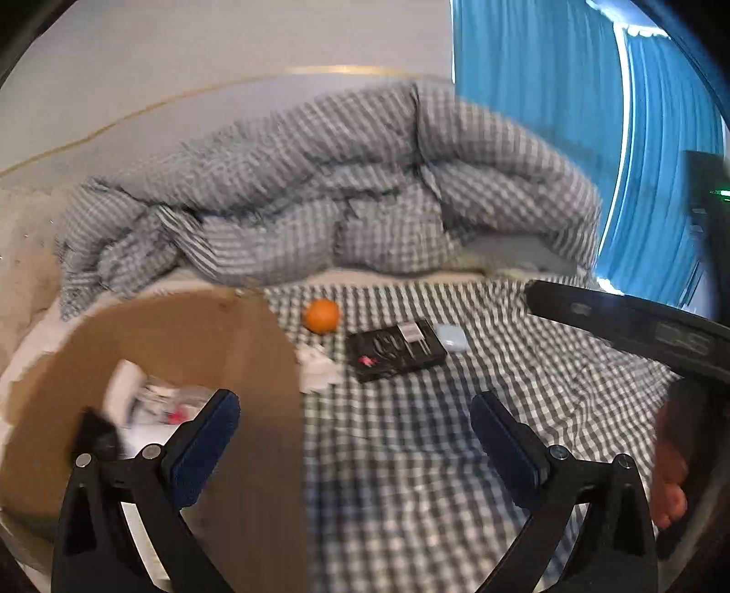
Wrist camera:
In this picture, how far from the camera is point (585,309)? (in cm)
9.0 cm
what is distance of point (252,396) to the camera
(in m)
0.176 m
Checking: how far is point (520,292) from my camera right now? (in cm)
47.1 cm
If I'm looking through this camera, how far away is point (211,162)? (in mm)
450 mm
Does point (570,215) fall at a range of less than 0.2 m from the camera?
Nope
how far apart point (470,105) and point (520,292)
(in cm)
35.7 cm
